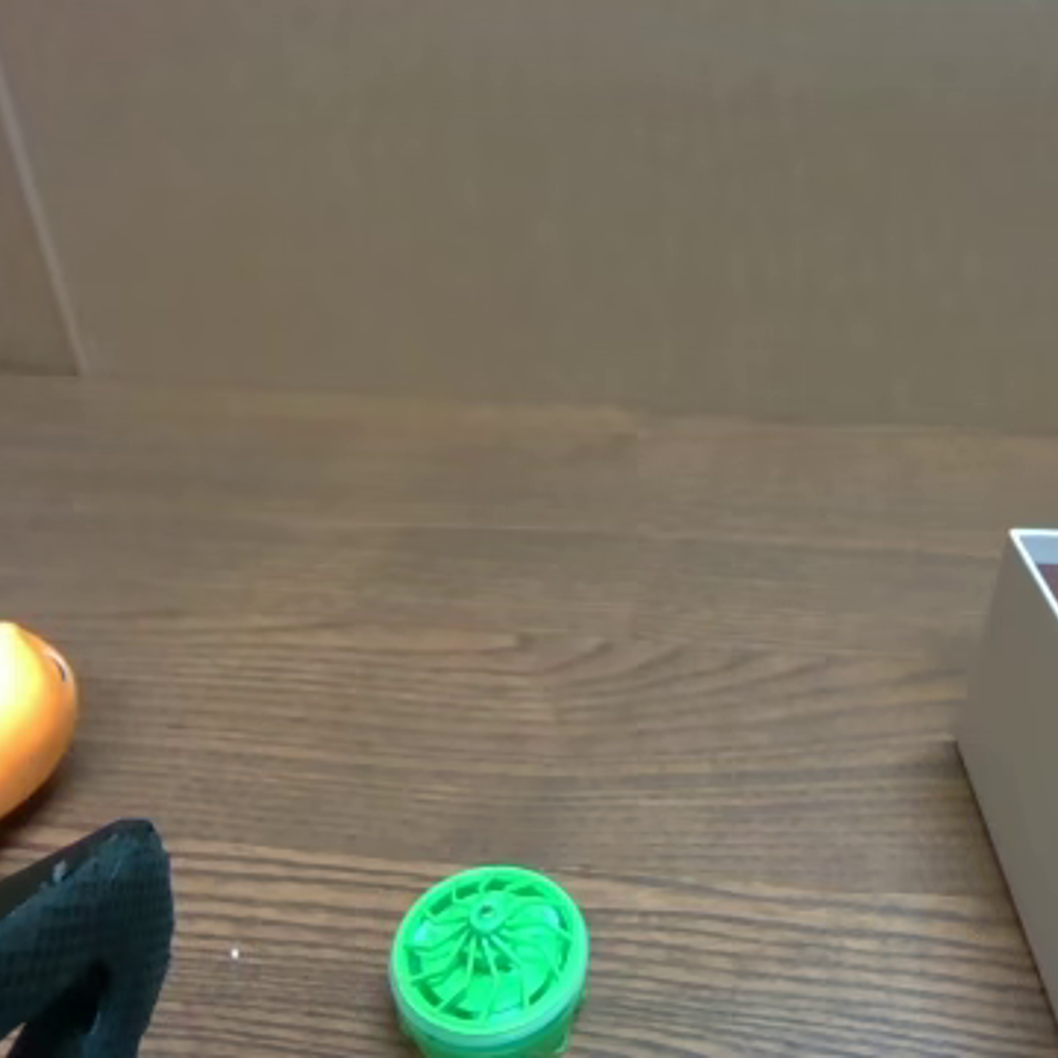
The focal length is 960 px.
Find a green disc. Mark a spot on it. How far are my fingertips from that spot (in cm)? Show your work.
Where the fingertips would meet: at (634, 869), depth ≈ 9.5 cm
Green disc: at (492, 950), depth ≈ 24.4 cm
Forward = object depth − fingertip depth = 24.4 − 9.5 = 14.9 cm
Right of the fingertips ≈ -3.8 cm
Down from the fingertips ≈ 7.4 cm
Total distance = √(forward² + right² + down²) = √(14.9² + (-3.8)² + 7.4²) = 17.1 cm
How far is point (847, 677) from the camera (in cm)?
38.6
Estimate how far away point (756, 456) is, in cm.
55.4
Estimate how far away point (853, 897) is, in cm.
29.3
